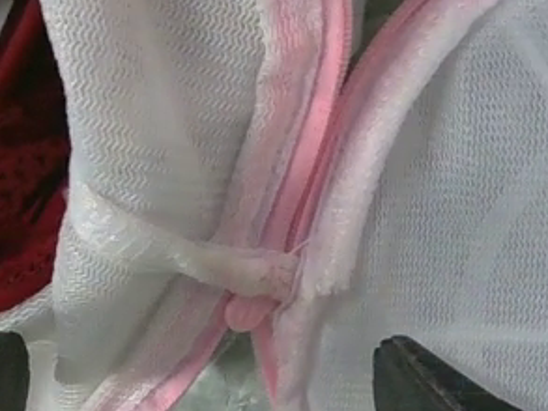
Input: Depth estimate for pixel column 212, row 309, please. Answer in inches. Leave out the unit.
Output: 5.6
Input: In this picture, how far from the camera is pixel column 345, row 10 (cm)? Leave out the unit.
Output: 12.4
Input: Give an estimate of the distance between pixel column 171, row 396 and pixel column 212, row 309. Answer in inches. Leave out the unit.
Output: 0.8
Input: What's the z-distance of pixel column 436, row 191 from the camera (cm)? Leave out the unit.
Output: 15.2
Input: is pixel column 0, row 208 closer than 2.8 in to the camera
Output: no
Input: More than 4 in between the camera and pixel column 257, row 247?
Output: yes
